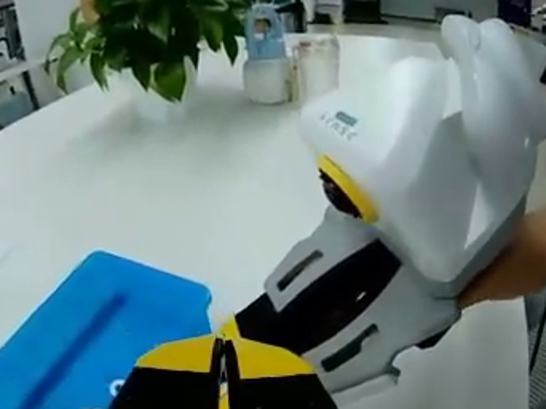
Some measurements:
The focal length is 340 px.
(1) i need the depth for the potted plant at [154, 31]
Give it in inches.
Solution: roughly 17.0 inches
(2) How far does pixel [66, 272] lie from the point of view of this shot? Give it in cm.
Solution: roughly 31.9 centimetres
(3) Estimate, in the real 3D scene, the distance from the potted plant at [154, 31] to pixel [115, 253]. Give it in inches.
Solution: roughly 12.9 inches
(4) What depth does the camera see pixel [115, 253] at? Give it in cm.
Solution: roughly 34.7 centimetres
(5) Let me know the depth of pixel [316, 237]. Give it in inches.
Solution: roughly 6.4 inches
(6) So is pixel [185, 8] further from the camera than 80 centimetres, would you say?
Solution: no
